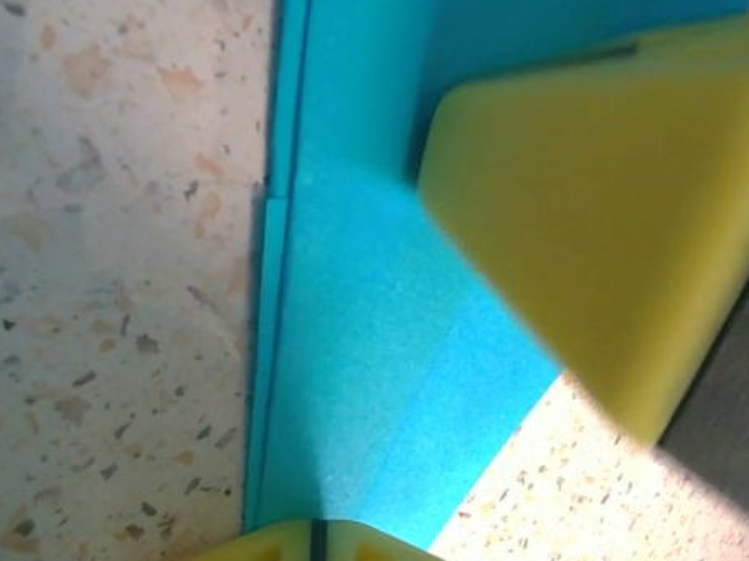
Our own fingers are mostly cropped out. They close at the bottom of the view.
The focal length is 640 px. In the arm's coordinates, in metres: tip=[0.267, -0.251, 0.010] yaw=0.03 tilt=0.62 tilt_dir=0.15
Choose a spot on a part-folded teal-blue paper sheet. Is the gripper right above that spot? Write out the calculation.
Part-folded teal-blue paper sheet: at (400, 373)
Where the gripper would land: (309, 545)
Offset right in the picture ≈ 0.015 m
Offset up in the picture ≈ 0.025 m
Picture right, in the arm's axes = (cos(yaw), sin(yaw)) = (cos(0.03), sin(0.03)) = (1.000, 0.030)
Picture up, in the arm's axes = (-sin(yaw), cos(yaw)) = (-0.030, 1.000)
Move = offset right * picture right + offset up * picture up = 0.015 * (1.000, 0.030) + 0.025 * (-0.030, 1.000) = (0.014, 0.025) m
Goal = tip + move = (0.267, -0.251) + (0.014, 0.025) = (0.281, -0.226) m
Length of the move = sqrt(0.014^2 + 0.025^2) = 0.029 m
Lined up (within 0.02 m)? 0.029 >= 0.02, so no
